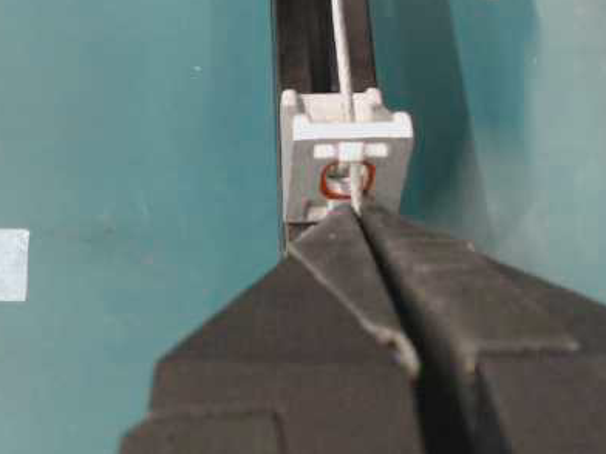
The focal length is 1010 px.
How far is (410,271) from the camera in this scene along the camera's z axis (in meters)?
0.117

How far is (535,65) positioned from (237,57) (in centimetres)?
7.3

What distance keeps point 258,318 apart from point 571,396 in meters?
0.030

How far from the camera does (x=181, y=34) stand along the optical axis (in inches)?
9.85

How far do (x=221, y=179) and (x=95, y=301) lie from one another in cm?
4.1

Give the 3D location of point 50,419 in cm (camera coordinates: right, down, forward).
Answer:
(-5.1, 3.9, 20.0)

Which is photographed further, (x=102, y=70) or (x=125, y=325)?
(x=102, y=70)

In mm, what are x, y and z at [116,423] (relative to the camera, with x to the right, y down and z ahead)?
(-37, 39, 200)

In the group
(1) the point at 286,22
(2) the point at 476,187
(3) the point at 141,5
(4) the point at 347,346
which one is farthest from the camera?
(3) the point at 141,5

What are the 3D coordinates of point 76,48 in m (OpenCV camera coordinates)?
(-0.056, -0.045, 0.247)

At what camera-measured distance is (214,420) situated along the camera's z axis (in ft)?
0.247

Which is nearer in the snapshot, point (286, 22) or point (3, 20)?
point (286, 22)

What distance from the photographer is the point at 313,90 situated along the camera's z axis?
0.198m

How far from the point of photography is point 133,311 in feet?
0.697

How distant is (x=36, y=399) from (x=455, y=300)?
4.93 inches

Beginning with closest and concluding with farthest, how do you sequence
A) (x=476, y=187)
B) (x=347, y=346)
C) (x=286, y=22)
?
(x=347, y=346), (x=286, y=22), (x=476, y=187)

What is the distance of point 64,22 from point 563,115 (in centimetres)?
12.5

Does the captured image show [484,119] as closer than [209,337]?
No

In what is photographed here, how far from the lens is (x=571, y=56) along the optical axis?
252 millimetres

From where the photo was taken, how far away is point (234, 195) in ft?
0.747

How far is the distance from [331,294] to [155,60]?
15.3cm

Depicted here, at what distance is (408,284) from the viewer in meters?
0.116

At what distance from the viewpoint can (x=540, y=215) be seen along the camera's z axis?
0.229 metres
